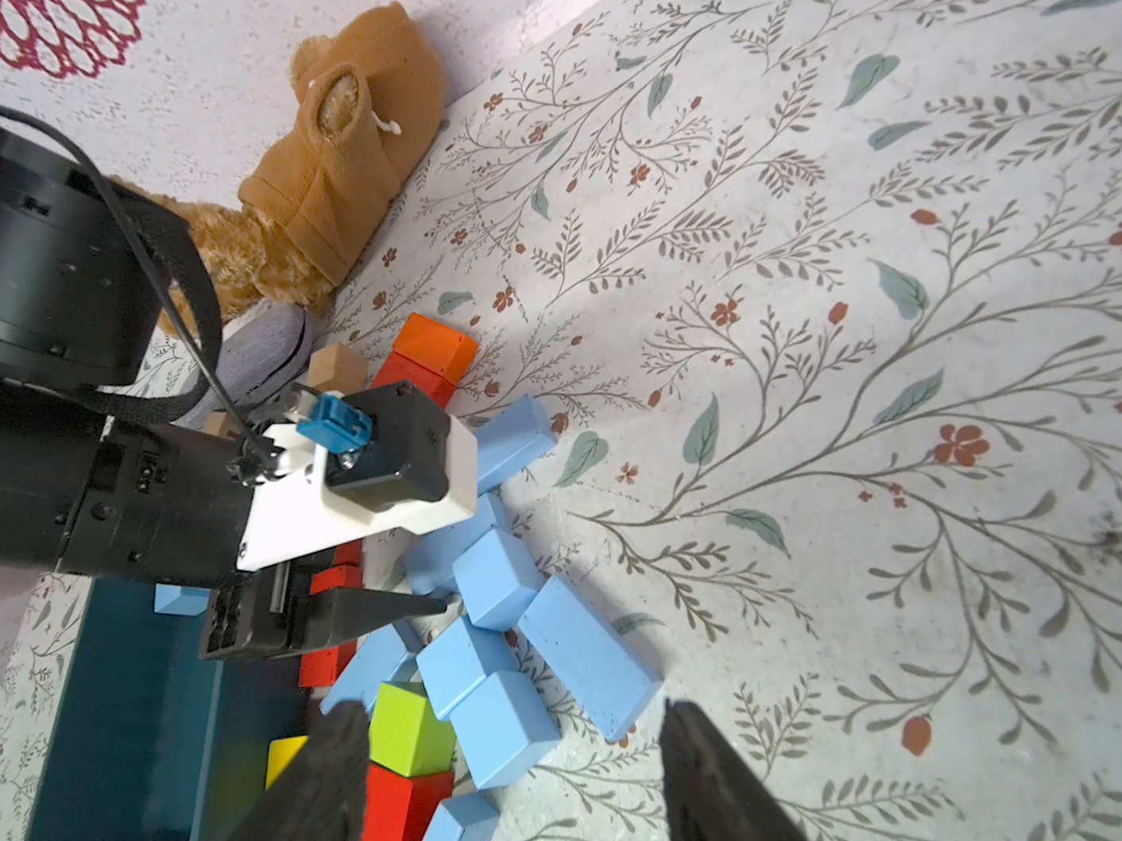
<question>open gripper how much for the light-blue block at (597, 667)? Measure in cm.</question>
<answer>3.1 cm.</answer>
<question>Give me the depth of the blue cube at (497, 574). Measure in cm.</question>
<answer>24.4 cm.</answer>
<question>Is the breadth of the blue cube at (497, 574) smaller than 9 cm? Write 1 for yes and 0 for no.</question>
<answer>1</answer>
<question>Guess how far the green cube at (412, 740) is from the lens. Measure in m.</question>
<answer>0.236 m.</answer>
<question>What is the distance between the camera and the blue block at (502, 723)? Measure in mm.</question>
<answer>217 mm.</answer>
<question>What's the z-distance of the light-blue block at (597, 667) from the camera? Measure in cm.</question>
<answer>22.0 cm.</answer>
